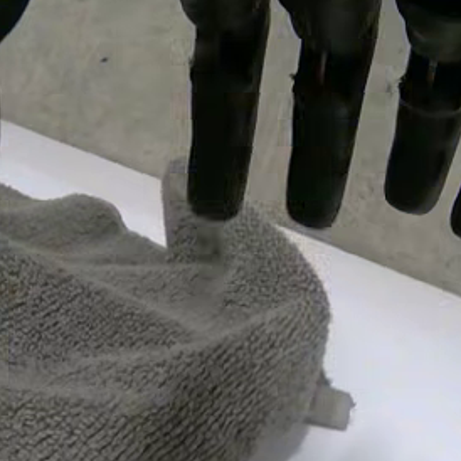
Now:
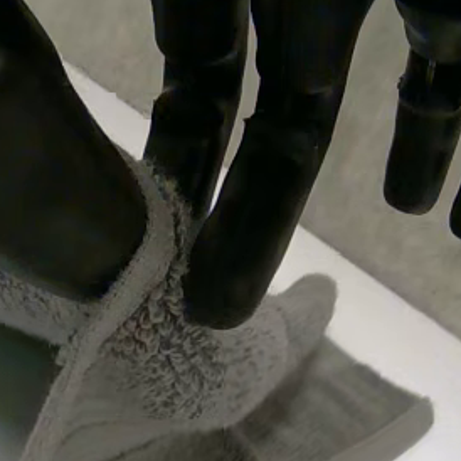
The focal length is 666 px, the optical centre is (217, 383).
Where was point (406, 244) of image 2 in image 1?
[406, 225]
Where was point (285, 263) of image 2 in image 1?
hidden
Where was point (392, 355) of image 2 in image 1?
[440, 339]
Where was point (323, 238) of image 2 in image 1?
[313, 234]
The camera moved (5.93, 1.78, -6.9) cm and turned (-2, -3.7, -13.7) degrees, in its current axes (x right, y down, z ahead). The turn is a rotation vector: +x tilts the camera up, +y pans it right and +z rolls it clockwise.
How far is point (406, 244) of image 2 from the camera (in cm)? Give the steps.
Match in image 1: (406, 225)
Lens distortion: small
With the camera's turn undone = (406, 225) rotated by (2, 3.7, 13.7) degrees = (491, 253)
Shift in x = 491 - 406 = 85 px
Pixels from centre = 491 - 217 = 274 px
Depth = (focal length · move right - pixels from centre · move ahead) / shift = (666 · 5.93 - 274 · (-6.9)) / 85 = (3949.38 - (-1890.6)) / 85 = 5839.98 / 85 = 68.7 cm
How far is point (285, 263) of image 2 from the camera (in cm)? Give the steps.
Match in image 1: hidden, so can't triangulate
Depth ≈ 61.9 cm
